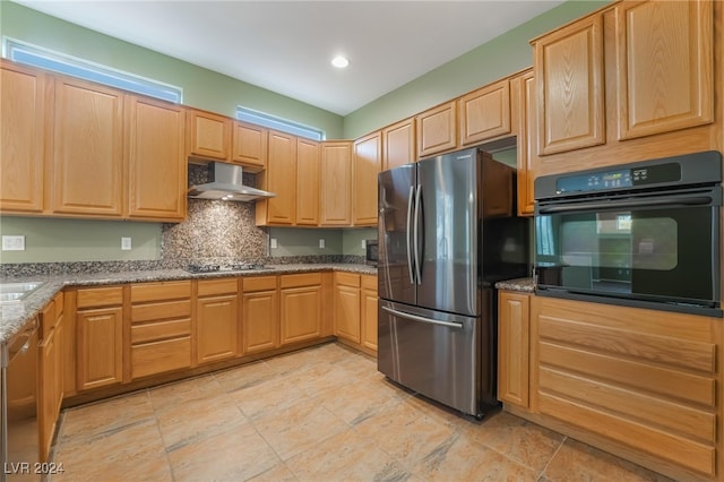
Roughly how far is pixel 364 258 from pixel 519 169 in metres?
2.27

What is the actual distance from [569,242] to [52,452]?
318 centimetres

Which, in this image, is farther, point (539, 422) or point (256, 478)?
point (539, 422)

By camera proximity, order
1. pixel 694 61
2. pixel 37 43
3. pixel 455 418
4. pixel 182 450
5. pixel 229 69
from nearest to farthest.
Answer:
pixel 694 61 < pixel 182 450 < pixel 455 418 < pixel 37 43 < pixel 229 69

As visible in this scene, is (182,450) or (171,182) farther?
(171,182)

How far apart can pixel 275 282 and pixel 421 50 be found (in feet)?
8.87

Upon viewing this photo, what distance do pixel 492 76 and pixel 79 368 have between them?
407cm

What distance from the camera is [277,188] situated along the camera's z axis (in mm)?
3514

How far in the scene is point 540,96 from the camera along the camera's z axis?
2.04m

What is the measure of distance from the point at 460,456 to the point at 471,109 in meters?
2.48

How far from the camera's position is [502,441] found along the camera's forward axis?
186cm

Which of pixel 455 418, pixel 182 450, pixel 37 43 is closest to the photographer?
pixel 182 450

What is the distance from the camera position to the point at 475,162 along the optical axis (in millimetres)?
2051

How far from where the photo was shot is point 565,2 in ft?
7.97

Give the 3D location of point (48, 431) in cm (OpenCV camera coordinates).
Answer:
(-163, 99, 162)

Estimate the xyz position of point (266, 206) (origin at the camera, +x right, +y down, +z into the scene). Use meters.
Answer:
(-1.07, -0.38, 3.48)

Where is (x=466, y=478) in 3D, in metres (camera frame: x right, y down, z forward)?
(0.53, 1.20, 1.58)

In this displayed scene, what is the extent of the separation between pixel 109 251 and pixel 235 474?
2250 mm

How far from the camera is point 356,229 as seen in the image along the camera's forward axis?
13.8ft

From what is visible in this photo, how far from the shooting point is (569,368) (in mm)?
1827

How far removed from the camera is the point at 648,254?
5.24ft

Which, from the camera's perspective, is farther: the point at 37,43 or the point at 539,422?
the point at 37,43

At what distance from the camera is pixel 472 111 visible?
2.59m
